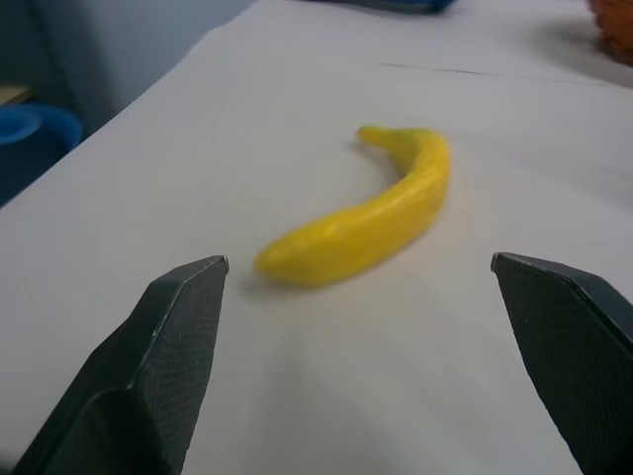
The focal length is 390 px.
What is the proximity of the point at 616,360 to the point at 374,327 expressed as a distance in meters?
0.108

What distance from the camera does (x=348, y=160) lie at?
10.18 inches

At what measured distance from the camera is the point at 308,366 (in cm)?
14.8

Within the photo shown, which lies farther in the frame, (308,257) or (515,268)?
(308,257)

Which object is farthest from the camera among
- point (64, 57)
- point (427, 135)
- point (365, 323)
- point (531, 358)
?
point (64, 57)

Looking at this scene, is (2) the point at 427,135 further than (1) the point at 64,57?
No

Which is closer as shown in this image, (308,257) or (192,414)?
(192,414)

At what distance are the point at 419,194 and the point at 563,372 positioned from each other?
12.8cm

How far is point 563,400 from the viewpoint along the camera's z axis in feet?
0.243

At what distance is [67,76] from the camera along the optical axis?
927 millimetres

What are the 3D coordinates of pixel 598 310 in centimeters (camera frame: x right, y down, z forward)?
(4.8, 1.2, 6.5)

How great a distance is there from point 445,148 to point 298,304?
12.2 centimetres

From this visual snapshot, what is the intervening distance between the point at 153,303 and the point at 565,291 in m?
0.076

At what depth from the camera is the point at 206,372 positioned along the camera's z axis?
0.083 metres

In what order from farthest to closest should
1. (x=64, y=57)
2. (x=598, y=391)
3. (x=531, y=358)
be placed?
(x=64, y=57)
(x=531, y=358)
(x=598, y=391)

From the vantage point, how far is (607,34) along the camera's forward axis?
15.84 inches

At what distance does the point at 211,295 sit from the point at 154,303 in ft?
0.069

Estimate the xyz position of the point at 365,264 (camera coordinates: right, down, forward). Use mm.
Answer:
(23, 11, 185)

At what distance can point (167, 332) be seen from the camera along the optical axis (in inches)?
2.58

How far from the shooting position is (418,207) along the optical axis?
19.3cm

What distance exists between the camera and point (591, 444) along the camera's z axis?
6.6cm

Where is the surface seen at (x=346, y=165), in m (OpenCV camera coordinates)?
(0.020, -0.049, 0.254)

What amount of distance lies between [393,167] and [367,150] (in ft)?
0.082
